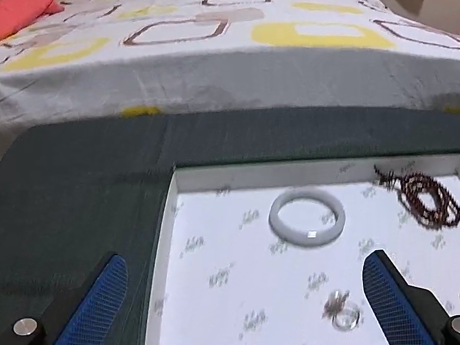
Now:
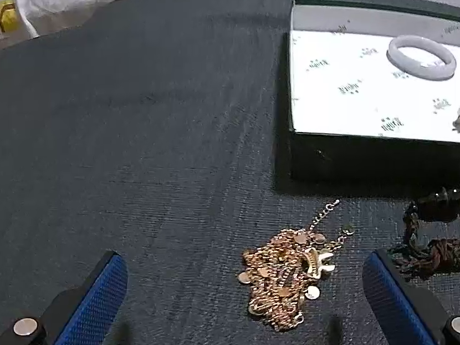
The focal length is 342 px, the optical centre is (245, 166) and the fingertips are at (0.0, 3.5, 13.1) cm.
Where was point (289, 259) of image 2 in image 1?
out of view
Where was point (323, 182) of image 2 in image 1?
out of view
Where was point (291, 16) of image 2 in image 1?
[171, 184]
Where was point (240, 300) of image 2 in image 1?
out of view
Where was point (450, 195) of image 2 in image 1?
out of view
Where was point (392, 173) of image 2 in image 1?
out of view
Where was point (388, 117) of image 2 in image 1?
[253, 312]
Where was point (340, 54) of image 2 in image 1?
[220, 225]
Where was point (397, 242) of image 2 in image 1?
out of view
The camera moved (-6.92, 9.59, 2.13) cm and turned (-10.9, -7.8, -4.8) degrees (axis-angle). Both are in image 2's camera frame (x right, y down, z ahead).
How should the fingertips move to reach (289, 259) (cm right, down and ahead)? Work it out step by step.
In image 1: out of view, so can't triangulate
Estimated depth ≈ 15.6 cm
Right of the camera ≈ 2.0 cm
Down from the camera ≈ 4.4 cm
Offset = (right, down, depth) - fingertips = (2.0, 4.4, 15.6) - (0.0, 3.5, 13.1) = (2.0, 0.9, 2.5) cm
Is that point where the fingertips would close? no
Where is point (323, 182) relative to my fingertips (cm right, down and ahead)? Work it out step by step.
In image 1: out of view, so can't triangulate
Estimated depth ≈ 18.9 cm
Right of the camera = (x - centre x) · depth / focal length = (323 - 245) · 18.9 / 342 = 4.3 cm
Down from the camera = (y - centre y) · depth / focal length = (182 - 166) · 18.9 / 342 = 0.9 cm
Offset = (right, down, depth) - fingertips = (4.3, 0.9, 18.9) - (0.0, 3.5, 13.1) = (4.3, -2.6, 5.8) cm
Is that point where the fingertips would close? no
